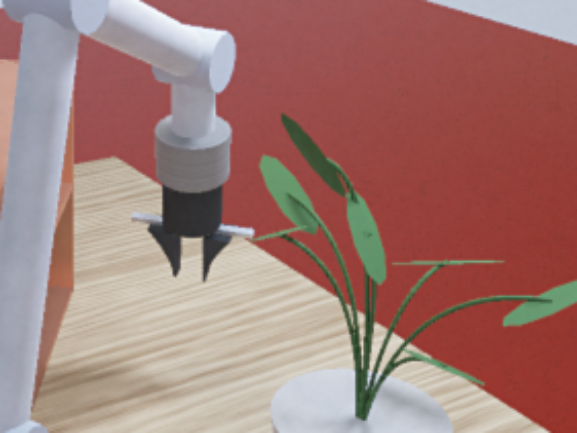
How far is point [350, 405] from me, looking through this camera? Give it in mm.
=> Roughly 872 millimeters
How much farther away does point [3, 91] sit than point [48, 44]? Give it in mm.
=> Roughly 336 millimeters
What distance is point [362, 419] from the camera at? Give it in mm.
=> Roughly 853 millimeters
